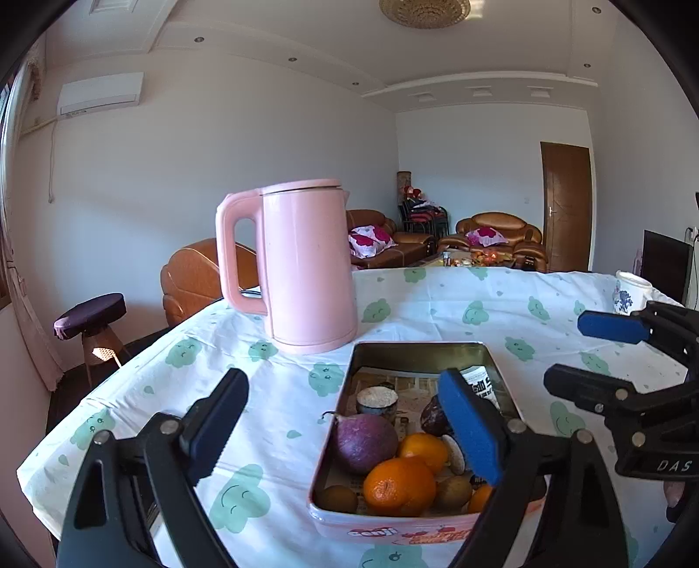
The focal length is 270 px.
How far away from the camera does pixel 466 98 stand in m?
3.06

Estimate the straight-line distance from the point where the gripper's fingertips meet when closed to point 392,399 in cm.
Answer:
10.6

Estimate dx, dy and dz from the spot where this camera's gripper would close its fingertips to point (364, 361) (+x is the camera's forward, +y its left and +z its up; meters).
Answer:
(0.169, -0.026, -0.036)

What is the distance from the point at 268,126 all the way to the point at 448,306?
2888 mm

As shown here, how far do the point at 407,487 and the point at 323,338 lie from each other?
251 millimetres

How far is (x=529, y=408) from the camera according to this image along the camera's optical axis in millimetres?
210

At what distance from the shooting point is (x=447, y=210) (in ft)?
13.55

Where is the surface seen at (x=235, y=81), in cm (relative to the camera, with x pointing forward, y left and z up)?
(191.7, 110.9, 226.5)

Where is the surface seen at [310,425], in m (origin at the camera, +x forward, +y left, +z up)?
(0.236, 0.030, -0.121)

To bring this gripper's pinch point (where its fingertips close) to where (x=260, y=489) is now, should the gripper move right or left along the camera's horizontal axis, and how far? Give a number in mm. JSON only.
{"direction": "left", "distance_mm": 63}

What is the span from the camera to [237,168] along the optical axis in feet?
7.41

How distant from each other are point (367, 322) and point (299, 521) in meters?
0.33

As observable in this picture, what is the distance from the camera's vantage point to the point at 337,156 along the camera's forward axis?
3.25 m

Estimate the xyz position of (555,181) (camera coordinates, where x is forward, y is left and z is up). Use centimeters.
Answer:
(285.1, -330.0, 181.9)

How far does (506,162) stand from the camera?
323.8cm

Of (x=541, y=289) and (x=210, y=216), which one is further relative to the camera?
(x=210, y=216)

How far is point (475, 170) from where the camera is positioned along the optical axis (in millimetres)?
3615

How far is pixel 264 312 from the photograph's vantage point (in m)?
0.36

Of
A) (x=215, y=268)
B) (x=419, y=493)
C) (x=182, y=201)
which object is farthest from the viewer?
(x=182, y=201)

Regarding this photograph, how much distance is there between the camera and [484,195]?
11.976ft

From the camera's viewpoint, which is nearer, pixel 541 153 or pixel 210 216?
pixel 210 216

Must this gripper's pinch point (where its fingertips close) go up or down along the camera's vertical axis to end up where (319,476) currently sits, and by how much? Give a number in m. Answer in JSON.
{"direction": "down", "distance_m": 0.079}

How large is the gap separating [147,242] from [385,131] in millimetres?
4089

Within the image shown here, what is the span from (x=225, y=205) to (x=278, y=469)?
11.57 inches

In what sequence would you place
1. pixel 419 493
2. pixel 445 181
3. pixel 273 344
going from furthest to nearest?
pixel 445 181, pixel 273 344, pixel 419 493

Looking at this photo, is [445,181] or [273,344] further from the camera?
[445,181]

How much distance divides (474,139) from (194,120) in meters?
4.03
